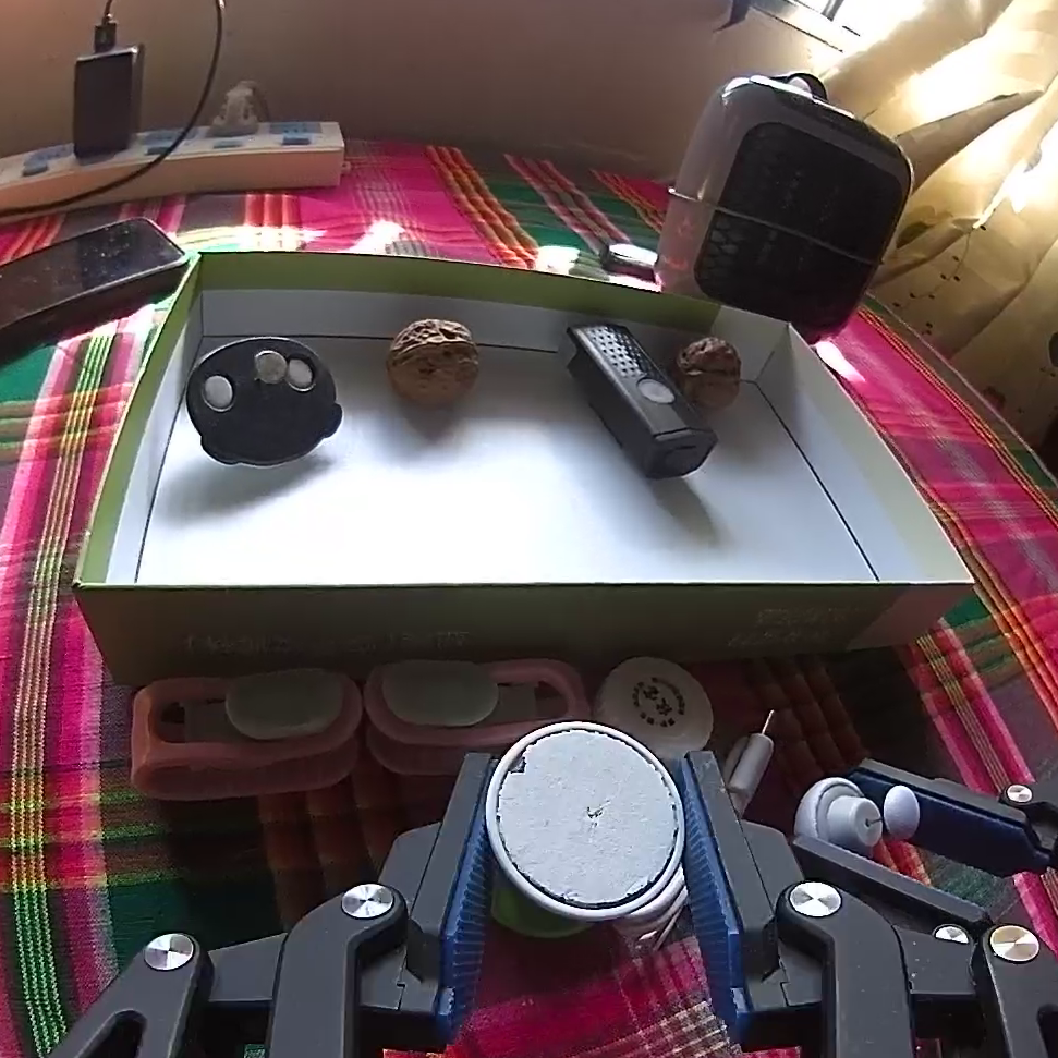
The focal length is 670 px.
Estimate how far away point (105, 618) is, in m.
0.10
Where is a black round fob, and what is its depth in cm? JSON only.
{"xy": [262, 399], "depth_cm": 16.5}
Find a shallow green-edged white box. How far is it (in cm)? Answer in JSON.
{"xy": [521, 611], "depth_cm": 13.6}
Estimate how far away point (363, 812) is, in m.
0.13
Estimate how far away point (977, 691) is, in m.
0.21
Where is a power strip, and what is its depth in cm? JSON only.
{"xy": [242, 166], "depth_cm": 28.3}
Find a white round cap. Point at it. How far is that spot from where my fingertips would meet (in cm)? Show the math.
Where the fingertips would meet: pixel (585, 776), depth: about 13.1 cm
White round cap: pixel (654, 705), depth: about 14.7 cm
Forward = object depth - fingertip depth = 14.7 - 13.1 = 1.6 cm
Right of the fingertips: about 1.5 cm
Down from the fingertips: about -1.2 cm
Distance = sqrt(forward^2 + right^2 + down^2) = sqrt(1.6^2 + 1.5^2 + (-1.2)^2) = 2.5 cm
